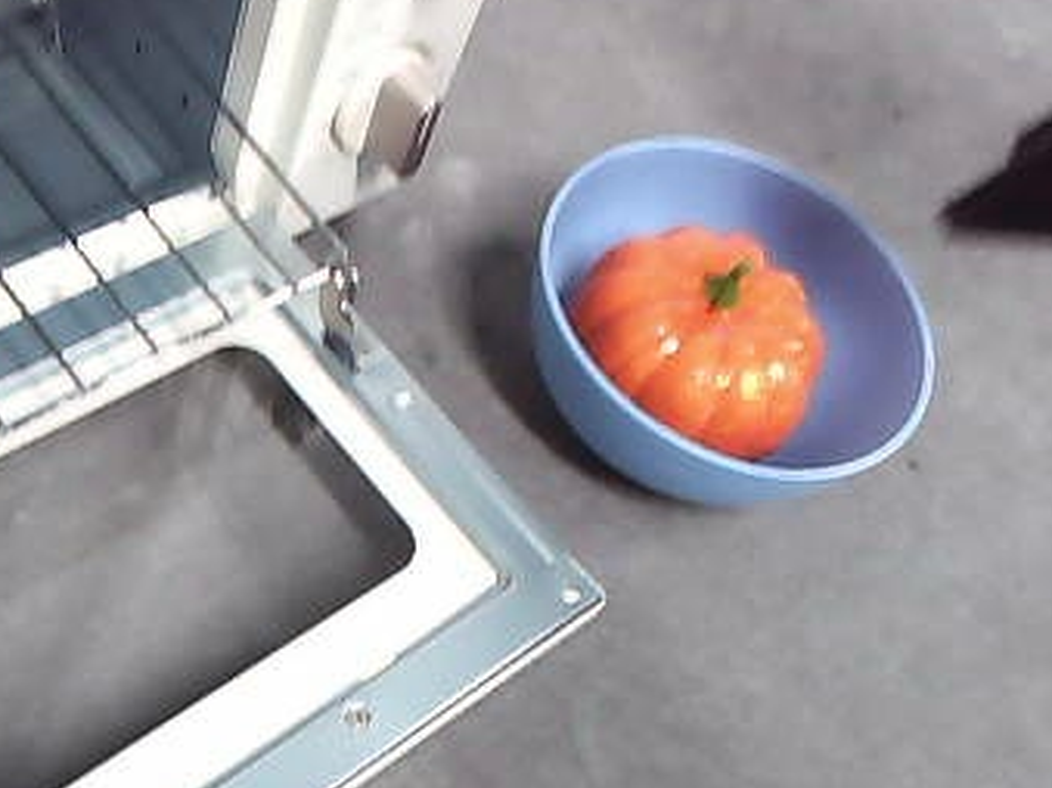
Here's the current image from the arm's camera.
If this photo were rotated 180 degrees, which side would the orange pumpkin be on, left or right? left
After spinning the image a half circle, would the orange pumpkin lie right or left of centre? left
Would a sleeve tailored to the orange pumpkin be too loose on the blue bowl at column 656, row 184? no
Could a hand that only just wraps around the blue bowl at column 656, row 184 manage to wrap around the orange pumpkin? yes
